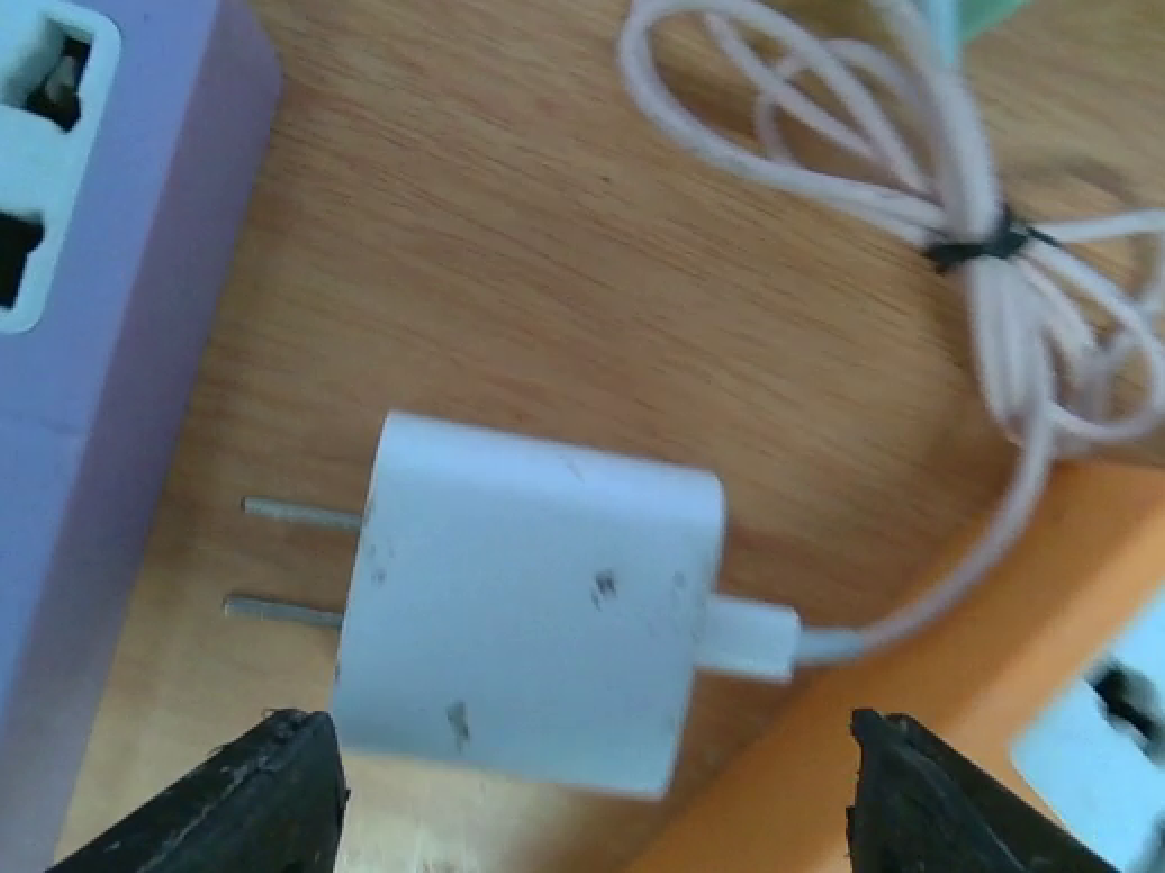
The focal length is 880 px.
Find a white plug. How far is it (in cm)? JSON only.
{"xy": [538, 635], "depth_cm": 10.3}
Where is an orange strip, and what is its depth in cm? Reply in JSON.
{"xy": [1044, 775], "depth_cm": 11.0}
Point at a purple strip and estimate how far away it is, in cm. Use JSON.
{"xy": [10, 370], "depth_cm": 8.9}
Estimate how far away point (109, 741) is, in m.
0.122
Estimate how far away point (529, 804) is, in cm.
13.2
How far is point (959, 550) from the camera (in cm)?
13.6
